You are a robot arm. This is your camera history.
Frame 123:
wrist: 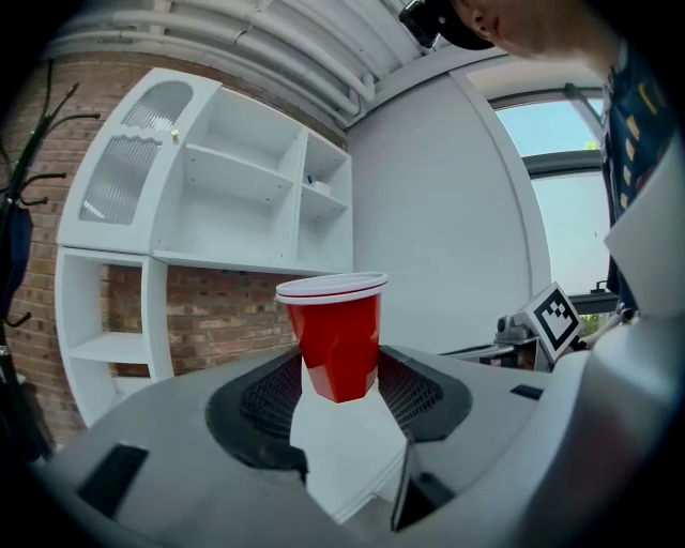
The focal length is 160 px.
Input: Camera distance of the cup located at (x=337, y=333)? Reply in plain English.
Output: 8.5cm, roughly.
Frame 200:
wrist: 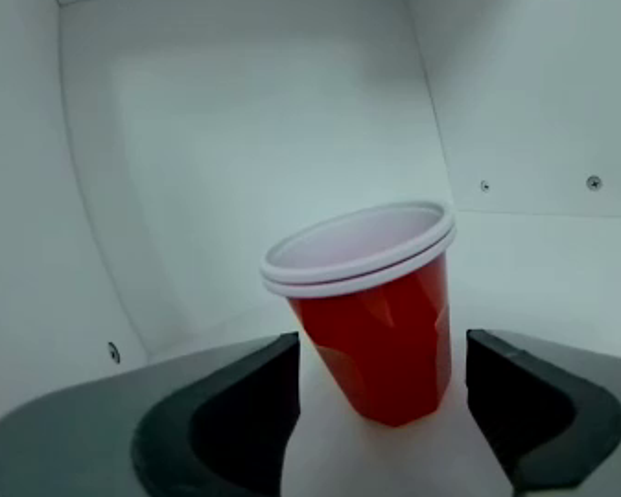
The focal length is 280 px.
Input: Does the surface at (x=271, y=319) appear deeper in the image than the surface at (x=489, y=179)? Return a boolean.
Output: false
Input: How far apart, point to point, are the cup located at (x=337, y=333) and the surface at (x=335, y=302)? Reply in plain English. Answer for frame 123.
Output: Best guess: 2.0cm.
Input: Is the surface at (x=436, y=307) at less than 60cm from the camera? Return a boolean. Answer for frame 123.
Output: false
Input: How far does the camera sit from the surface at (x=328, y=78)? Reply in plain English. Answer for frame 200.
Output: 25.2cm, roughly.
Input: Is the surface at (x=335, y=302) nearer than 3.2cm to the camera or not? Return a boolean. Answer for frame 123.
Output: false
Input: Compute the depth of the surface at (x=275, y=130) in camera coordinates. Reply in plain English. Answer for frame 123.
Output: It's roughly 56.1cm from the lens.
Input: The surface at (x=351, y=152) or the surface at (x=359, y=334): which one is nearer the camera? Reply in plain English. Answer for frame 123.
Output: The surface at (x=359, y=334), by the look of it.
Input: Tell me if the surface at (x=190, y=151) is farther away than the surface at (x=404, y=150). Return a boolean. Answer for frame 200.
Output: false
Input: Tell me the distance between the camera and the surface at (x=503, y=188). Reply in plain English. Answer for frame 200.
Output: The camera is 26.4cm from the surface at (x=503, y=188).
